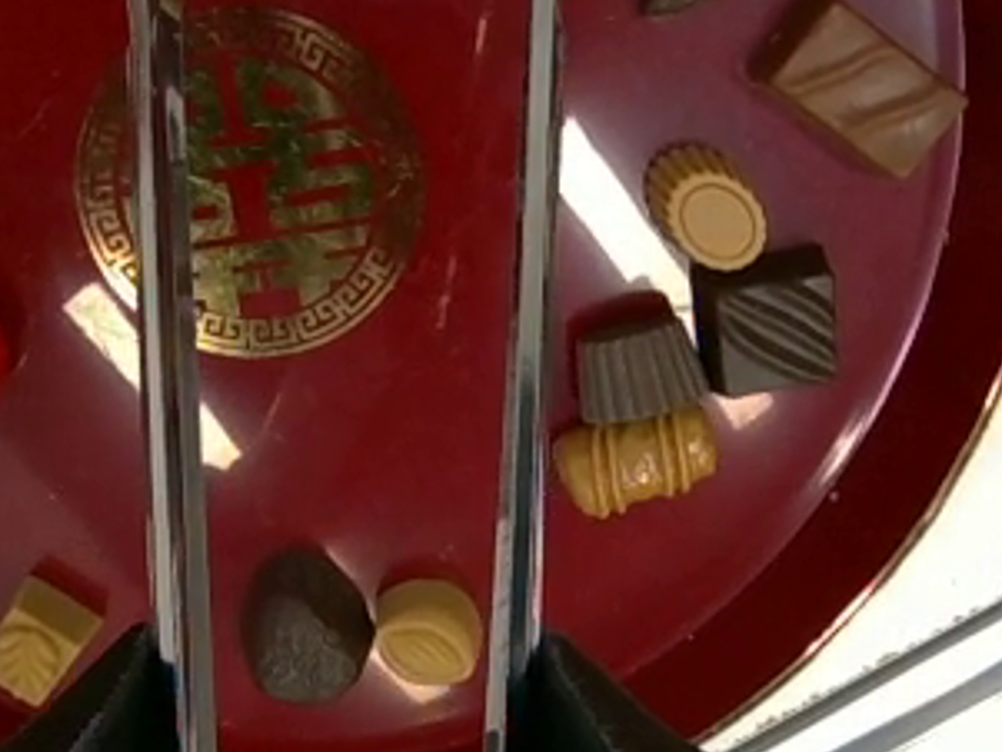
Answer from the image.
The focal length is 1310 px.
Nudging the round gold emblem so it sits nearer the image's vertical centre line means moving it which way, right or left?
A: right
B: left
A
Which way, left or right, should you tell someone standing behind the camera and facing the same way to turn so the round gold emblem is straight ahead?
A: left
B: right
A
